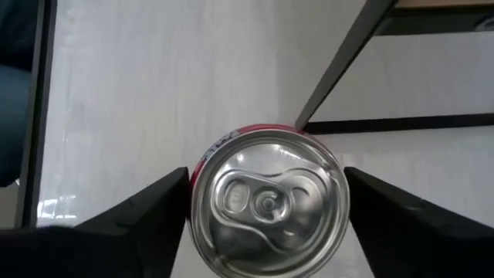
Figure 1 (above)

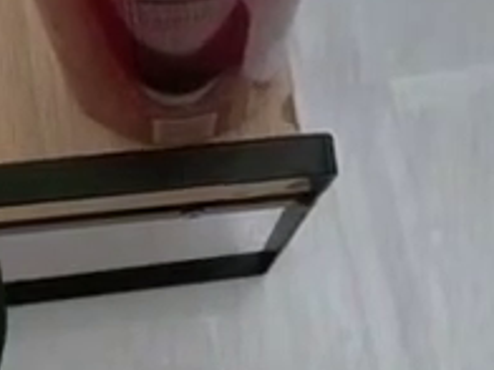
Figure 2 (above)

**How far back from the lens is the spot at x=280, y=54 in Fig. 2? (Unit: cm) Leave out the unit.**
21.2

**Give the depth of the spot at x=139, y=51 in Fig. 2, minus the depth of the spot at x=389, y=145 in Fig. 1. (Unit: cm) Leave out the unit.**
-3.2

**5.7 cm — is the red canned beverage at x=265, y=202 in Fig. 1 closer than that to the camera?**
Nope.

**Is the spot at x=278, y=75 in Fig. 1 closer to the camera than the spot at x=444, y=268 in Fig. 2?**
Yep.

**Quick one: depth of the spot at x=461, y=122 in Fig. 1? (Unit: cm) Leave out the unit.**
20.7

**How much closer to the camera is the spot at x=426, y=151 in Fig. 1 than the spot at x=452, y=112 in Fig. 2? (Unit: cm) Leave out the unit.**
20.6

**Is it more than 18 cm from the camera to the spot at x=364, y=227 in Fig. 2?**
Yep.

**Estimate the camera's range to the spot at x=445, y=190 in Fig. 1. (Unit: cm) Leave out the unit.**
19.7

